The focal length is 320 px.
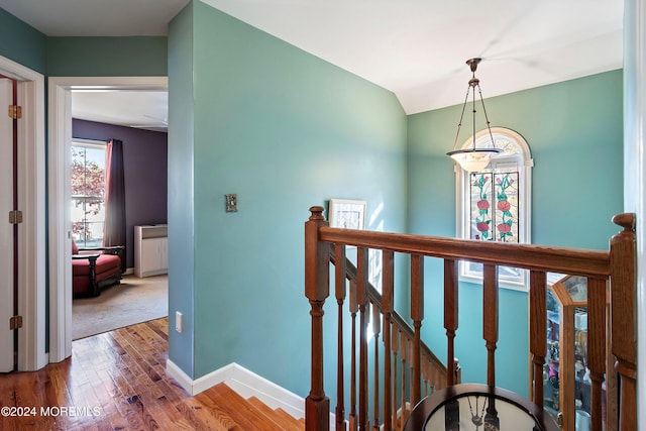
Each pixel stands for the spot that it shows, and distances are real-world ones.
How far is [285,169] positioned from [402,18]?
1401 mm

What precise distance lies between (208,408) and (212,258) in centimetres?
87

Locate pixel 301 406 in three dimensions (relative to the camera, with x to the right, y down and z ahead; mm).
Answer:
(-159, 1397, 2344)

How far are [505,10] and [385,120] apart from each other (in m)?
1.72

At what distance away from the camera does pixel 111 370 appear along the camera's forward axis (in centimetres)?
222

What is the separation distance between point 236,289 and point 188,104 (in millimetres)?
1260

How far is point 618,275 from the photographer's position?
66 cm

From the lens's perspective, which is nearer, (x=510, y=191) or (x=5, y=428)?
(x=5, y=428)

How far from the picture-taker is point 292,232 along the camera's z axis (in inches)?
105

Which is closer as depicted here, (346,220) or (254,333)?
(254,333)

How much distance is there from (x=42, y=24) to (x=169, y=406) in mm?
2627

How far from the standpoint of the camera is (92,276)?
4121mm

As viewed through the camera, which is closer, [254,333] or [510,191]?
[254,333]

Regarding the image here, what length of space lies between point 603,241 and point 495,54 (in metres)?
1.97

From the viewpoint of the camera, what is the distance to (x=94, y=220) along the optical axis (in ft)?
17.6

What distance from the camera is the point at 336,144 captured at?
3164mm

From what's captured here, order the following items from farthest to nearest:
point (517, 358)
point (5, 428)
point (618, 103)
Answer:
1. point (517, 358)
2. point (618, 103)
3. point (5, 428)

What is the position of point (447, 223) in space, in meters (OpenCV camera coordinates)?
(1.53, 0.10, 3.93)

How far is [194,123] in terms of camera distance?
1.99 meters

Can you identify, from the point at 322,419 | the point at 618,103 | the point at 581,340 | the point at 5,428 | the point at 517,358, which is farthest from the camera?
the point at 517,358

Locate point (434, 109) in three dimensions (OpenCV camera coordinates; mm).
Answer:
(1391, -1322, 3992)

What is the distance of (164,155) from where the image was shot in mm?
5961

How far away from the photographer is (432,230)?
405cm
